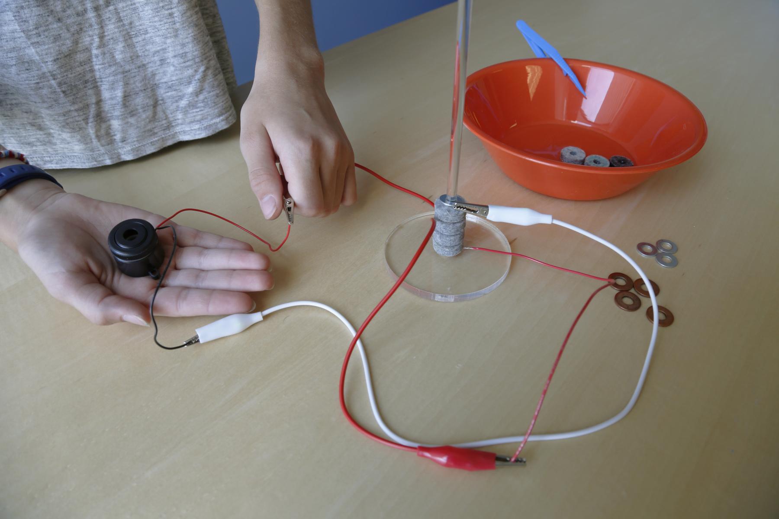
est. length of the red plastic bowl at 571,119 (metres) ... 0.198
d(the black wire at 158,289, the red plastic bowl at 571,119) (metres) ... 0.362
distance from camera to the black wire at 158,289 (metres) ... 0.394
